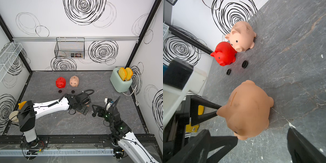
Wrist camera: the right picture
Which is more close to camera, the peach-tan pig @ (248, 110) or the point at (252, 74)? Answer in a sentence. Comparing the peach-tan pig @ (248, 110) and the point at (252, 74), the smaller distance from the camera belongs to the peach-tan pig @ (248, 110).
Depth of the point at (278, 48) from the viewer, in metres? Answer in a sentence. Looking through the camera, the point at (278, 48) is about 0.29 m away.
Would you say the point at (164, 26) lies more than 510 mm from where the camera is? yes
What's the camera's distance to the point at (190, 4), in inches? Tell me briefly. The point at (190, 4) sits 23 in from the camera.
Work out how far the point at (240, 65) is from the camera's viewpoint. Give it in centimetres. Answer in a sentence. The point at (240, 65) has a depth from the camera of 44 cm.
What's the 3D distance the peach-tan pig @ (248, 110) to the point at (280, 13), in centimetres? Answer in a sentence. In the real scene, the peach-tan pig @ (248, 110) and the point at (280, 13) are separated by 36 cm, point to point.
